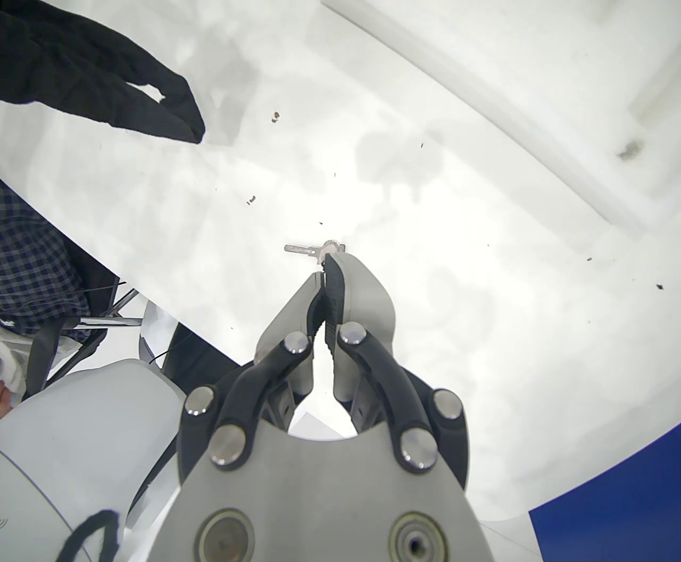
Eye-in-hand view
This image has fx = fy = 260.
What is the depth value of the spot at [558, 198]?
~8.0 inches
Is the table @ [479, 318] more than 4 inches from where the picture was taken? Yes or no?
Yes
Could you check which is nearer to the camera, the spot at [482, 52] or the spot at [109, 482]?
The spot at [482, 52]
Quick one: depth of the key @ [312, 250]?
~10.8 inches
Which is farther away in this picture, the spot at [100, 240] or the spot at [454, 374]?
The spot at [100, 240]
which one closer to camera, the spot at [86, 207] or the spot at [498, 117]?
The spot at [498, 117]
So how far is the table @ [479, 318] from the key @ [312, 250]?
~7.4 inches
